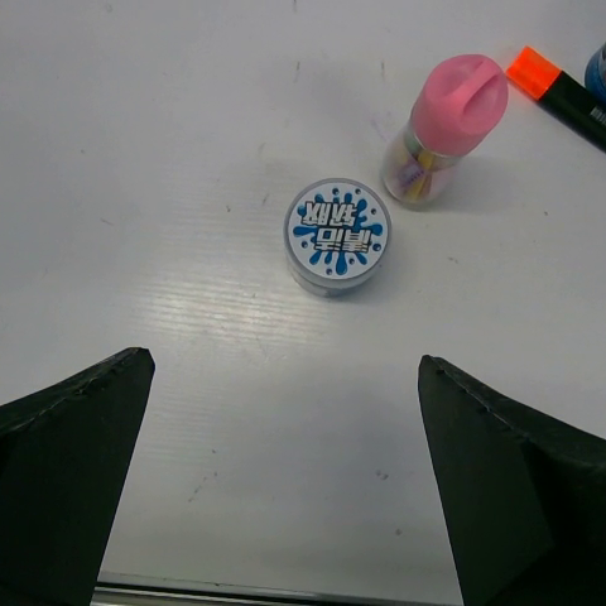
- the pink bottle at (460, 106) measured width: 0.038 m
